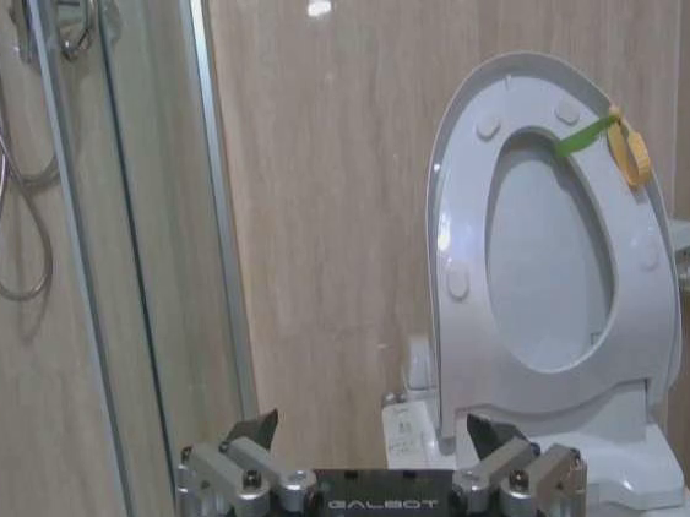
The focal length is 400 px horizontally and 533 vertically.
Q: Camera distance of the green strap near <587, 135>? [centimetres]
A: 63.8
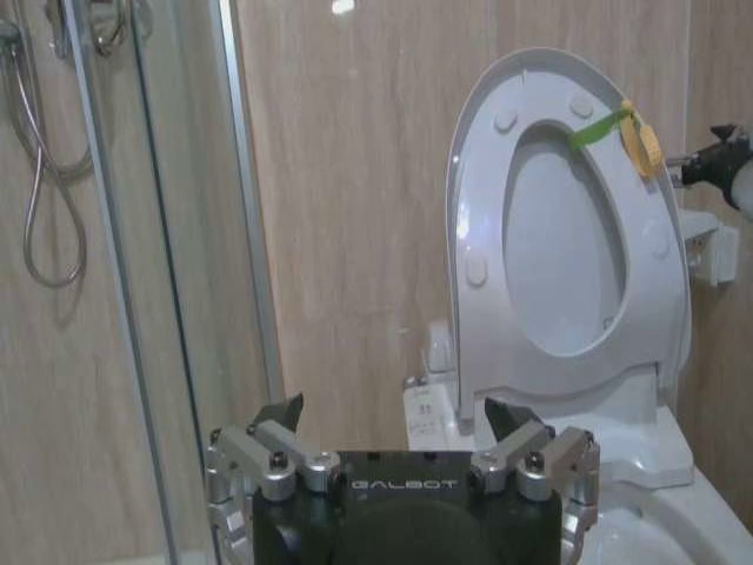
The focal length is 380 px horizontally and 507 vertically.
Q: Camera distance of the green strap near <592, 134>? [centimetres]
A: 64.0
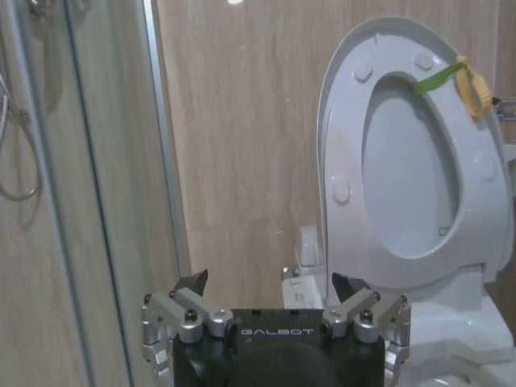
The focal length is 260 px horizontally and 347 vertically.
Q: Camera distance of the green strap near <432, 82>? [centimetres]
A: 55.1
